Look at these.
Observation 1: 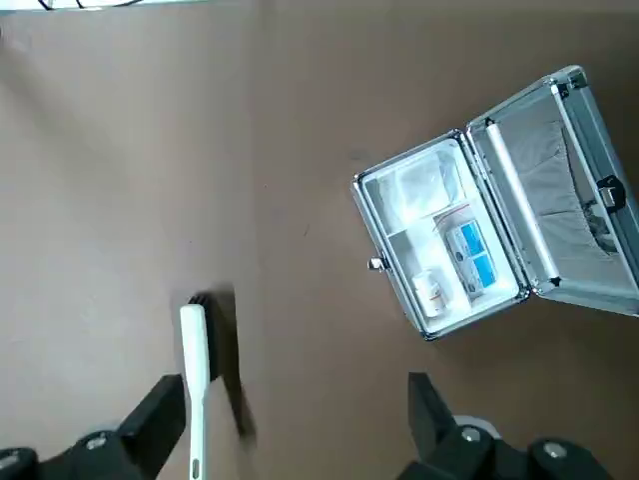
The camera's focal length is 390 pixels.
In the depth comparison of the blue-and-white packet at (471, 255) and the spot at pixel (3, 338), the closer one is the blue-and-white packet at (471, 255).
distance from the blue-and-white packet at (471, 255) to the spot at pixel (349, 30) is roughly 16 inches
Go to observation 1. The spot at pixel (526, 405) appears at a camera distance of 26 inches.
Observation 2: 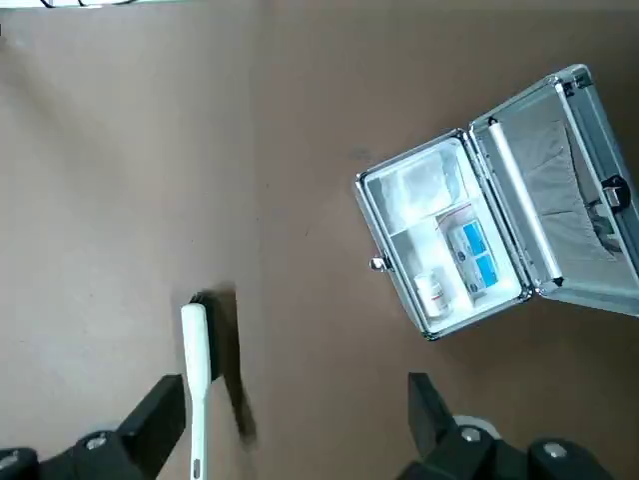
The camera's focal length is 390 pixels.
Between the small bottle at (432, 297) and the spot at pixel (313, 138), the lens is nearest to the small bottle at (432, 297).
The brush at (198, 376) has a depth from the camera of 23 inches.
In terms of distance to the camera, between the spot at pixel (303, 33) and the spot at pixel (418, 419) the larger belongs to the spot at pixel (303, 33).
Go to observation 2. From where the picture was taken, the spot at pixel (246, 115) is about 25 inches away.
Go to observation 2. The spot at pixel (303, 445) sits 26 inches from the camera.
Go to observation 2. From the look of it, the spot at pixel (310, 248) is 25 inches from the camera.
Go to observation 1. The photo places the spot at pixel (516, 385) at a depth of 25 inches.
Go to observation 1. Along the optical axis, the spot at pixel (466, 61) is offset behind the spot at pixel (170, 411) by 19 inches.
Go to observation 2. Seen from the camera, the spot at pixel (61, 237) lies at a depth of 25 inches.
